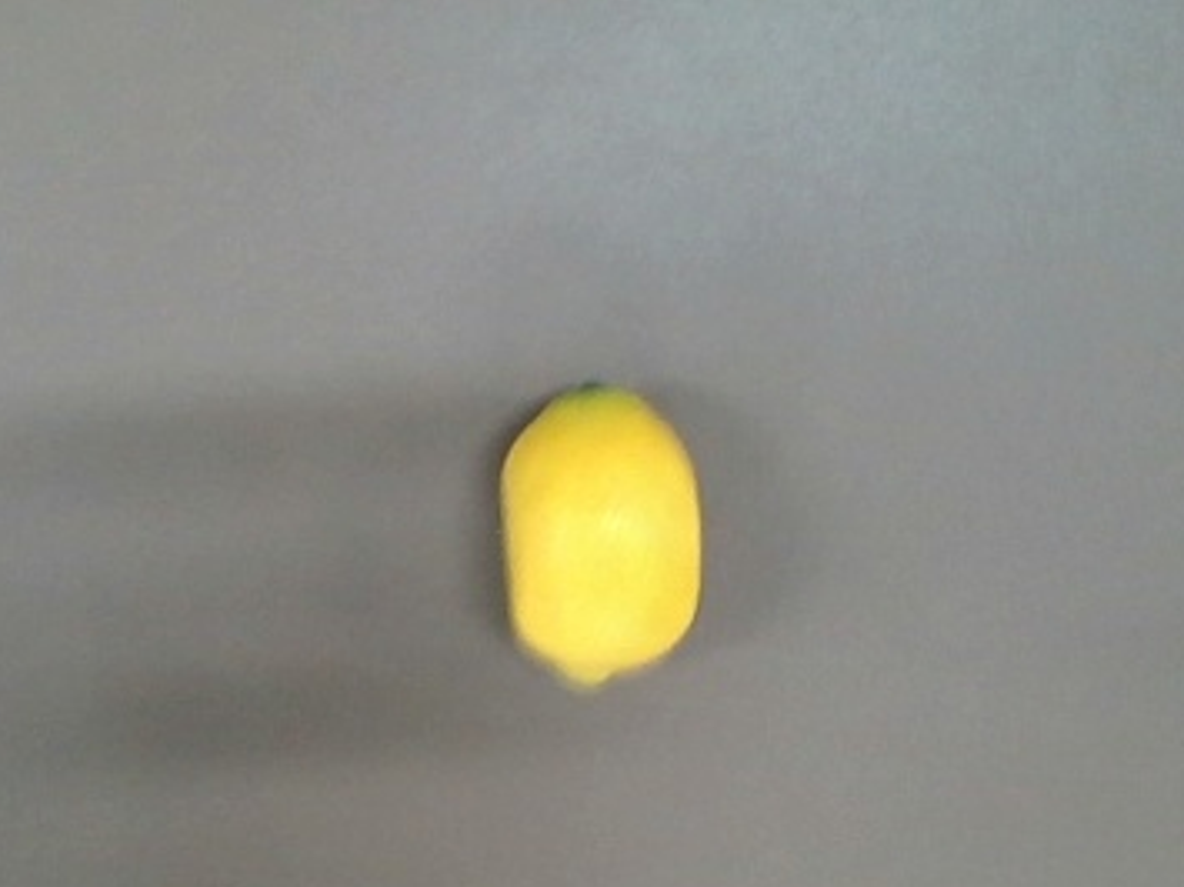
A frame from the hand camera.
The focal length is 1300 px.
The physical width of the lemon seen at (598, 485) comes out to 2 inches.
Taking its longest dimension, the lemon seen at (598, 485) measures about 4 inches.
